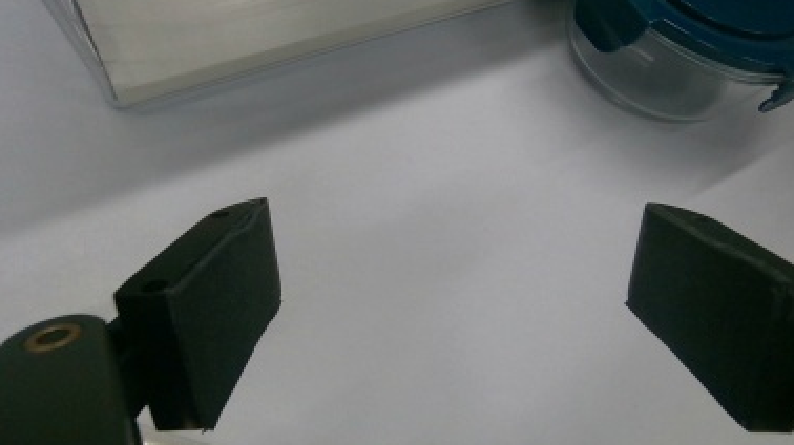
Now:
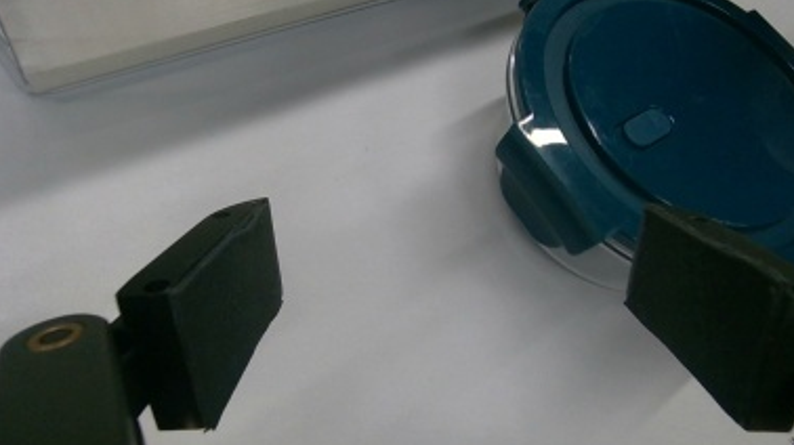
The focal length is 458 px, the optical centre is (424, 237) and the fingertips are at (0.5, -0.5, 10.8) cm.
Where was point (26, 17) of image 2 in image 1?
[117, 42]
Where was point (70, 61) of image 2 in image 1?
[152, 79]
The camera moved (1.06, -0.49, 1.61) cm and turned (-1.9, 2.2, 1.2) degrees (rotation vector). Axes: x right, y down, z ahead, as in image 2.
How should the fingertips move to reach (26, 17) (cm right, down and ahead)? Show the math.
Match in image 1: (117, 42)
Lens distortion: small
With the camera's turn undone = (117, 42) rotated by (1.9, -2.2, -1.2) degrees = (82, 25)
Disparity in x = 82 - 26 = 56 px
Pixels from centre = 82 - 424 = -342 px
Depth = (focal length * move right - pixels from centre * move ahead) / disparity = (458 * 1.06 - (-342) * 1.61) / 56 = (485.48 - (-550.62)) / 56 = 1036.1 / 56 = 18.5 cm
Right of the camera ~ -16.2 cm
Down from the camera ~ -9.0 cm
Offset = (right, down, depth) - fingertips = (-16.2, -9.0, 18.5) - (0.5, -0.5, 10.8) = (-16.7, -8.5, 7.7) cm
Between the fingers? no
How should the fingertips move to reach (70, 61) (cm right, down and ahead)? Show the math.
Match in image 1: (152, 79)
Lens distortion: small
With the camera's turn undone = (152, 79) rotated by (1.9, -2.2, -1.2) degrees = (121, 64)
Disparity in x = 121 - 70 = 51 px
Pixels from centre = 121 - 424 = -303 px
Depth = (focal length * move right - pixels from centre * move ahead) / disparity = (458 * 1.06 - (-303) * 1.61) / 51 = (485.48 - (-487.83)) / 51 = 973.31 / 51 = 19.1 cm
Right of the camera ~ -15.0 cm
Down from the camera ~ -7.4 cm
Offset = (right, down, depth) - fingertips = (-15.0, -7.4, 19.1) - (0.5, -0.5, 10.8) = (-15.5, -6.9, 8.3) cm
Between the fingers? no
